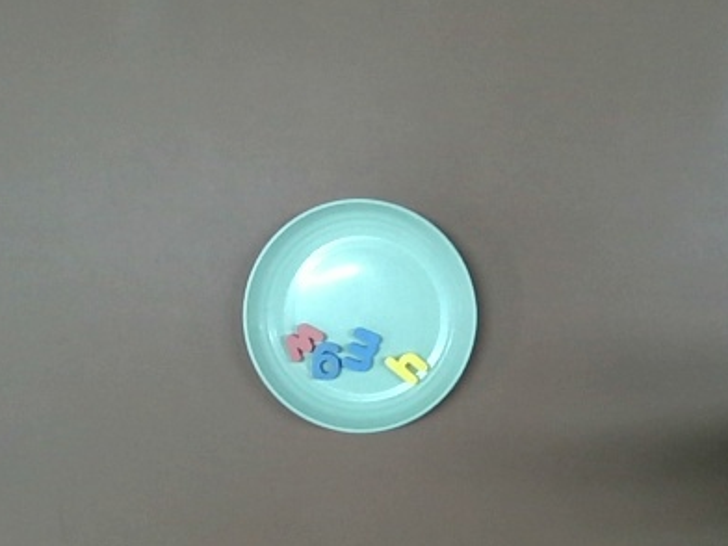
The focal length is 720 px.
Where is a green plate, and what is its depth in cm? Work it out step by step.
Location: (359, 268)
Edge pixels: (242, 316), (478, 316)
Span in the image = 478 - 242 = 236 px
Physical span ~ 20.1 cm
Depth = focal length * physical span / span in the image = 720 * 20.1 / 236 = 61.3 cm
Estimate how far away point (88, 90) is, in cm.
63.3
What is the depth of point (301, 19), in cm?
62.5
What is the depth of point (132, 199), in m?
0.638
